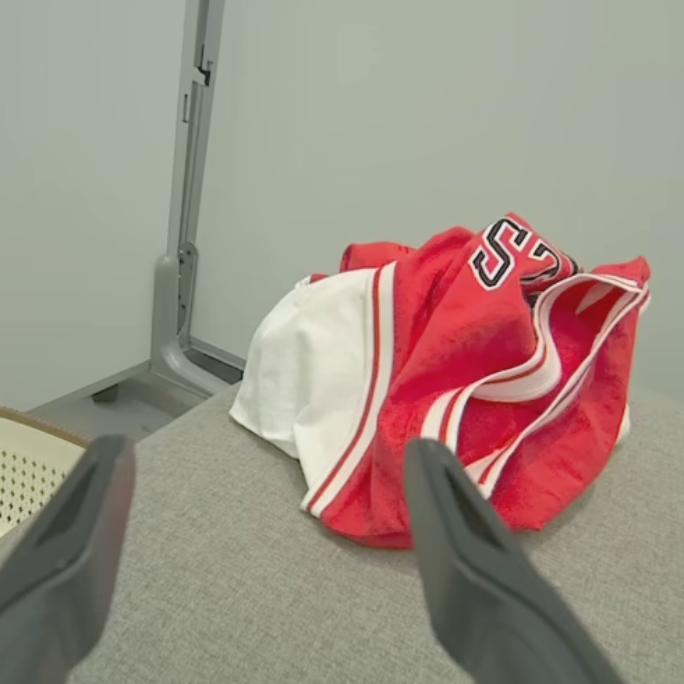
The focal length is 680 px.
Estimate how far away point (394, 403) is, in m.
0.308
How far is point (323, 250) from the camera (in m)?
0.970
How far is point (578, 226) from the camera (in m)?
0.782
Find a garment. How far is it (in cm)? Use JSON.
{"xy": [454, 344], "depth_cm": 30.8}
